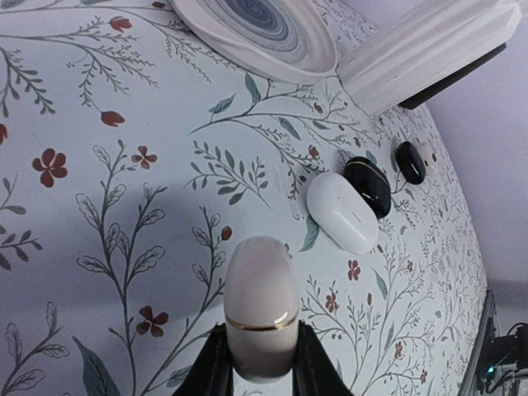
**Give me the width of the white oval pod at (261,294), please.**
It measures about 2.1cm.

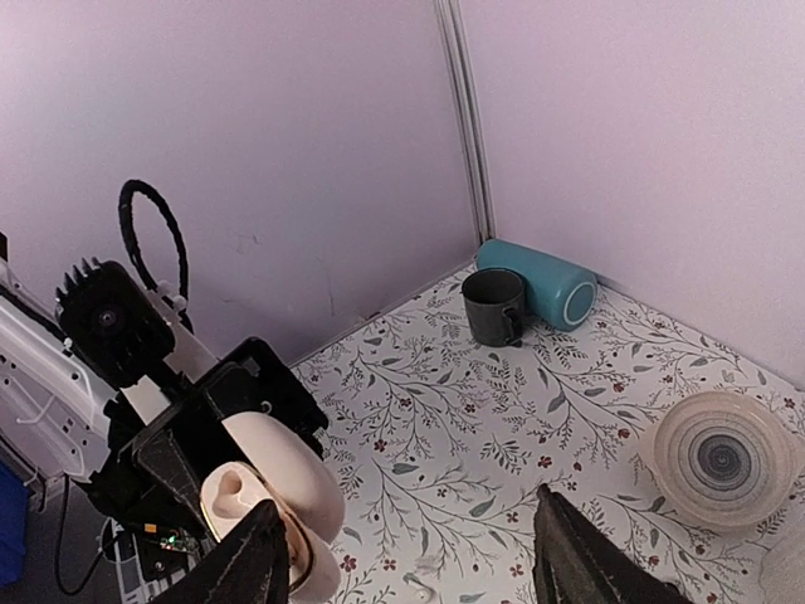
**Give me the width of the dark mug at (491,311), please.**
It measures about 8.3cm.

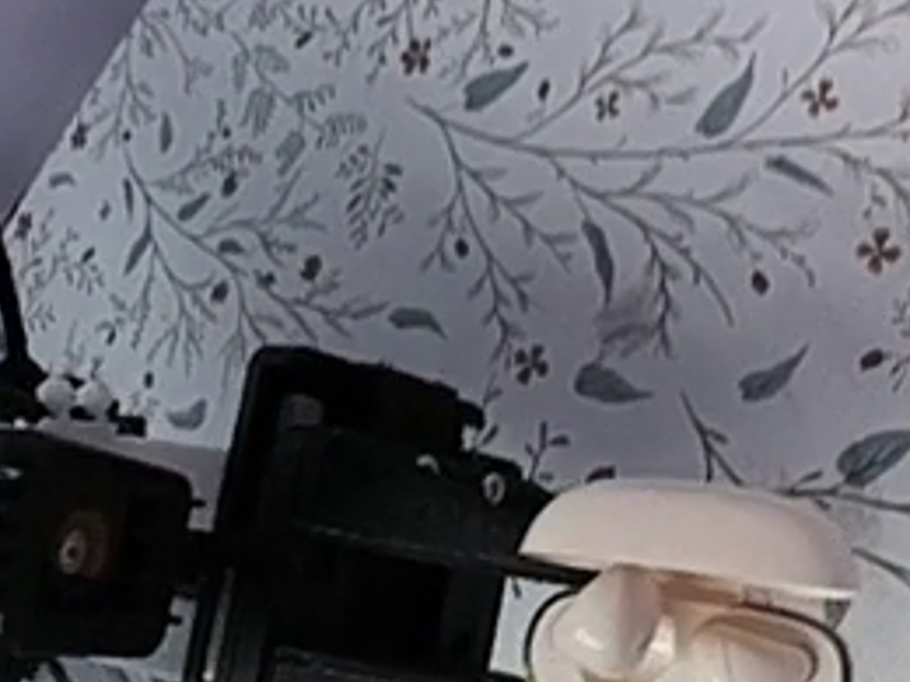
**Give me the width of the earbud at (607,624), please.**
It measures about 1.4cm.

